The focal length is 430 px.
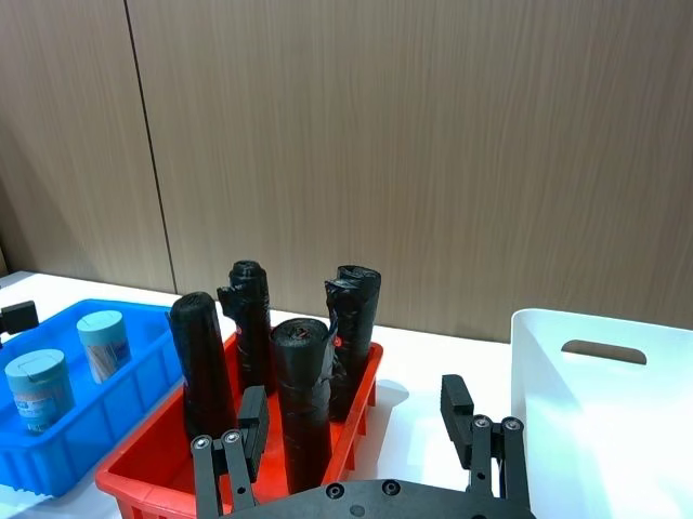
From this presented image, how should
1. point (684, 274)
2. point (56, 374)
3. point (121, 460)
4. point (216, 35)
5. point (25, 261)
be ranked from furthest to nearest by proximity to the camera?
1. point (25, 261)
2. point (216, 35)
3. point (684, 274)
4. point (56, 374)
5. point (121, 460)

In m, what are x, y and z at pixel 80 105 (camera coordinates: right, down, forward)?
(-0.432, -0.254, 0.692)

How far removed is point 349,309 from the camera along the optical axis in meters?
0.426

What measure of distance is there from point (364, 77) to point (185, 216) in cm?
37.0

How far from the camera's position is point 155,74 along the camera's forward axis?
634 millimetres

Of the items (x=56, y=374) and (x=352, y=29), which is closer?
(x=56, y=374)

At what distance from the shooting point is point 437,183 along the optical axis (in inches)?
22.06

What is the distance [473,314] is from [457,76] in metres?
0.319

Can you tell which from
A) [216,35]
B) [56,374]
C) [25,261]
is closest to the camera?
[56,374]

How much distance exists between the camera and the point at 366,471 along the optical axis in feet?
1.331

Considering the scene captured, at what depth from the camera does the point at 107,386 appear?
0.415 meters

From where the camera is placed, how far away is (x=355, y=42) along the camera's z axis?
0.531 metres

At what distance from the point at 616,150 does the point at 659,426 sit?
0.302m

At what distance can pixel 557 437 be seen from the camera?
44.2 centimetres

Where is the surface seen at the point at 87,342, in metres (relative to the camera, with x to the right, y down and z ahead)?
(-0.301, 0.097, 0.495)

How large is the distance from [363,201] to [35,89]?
591 millimetres

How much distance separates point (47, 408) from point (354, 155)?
451mm

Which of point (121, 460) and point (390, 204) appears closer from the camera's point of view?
point (121, 460)

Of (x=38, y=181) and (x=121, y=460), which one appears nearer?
(x=121, y=460)

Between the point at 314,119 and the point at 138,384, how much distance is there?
0.395 metres

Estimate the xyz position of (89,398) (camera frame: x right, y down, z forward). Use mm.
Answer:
(-239, 130, 397)

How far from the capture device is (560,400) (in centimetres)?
47.2

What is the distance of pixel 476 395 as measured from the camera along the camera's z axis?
506 millimetres
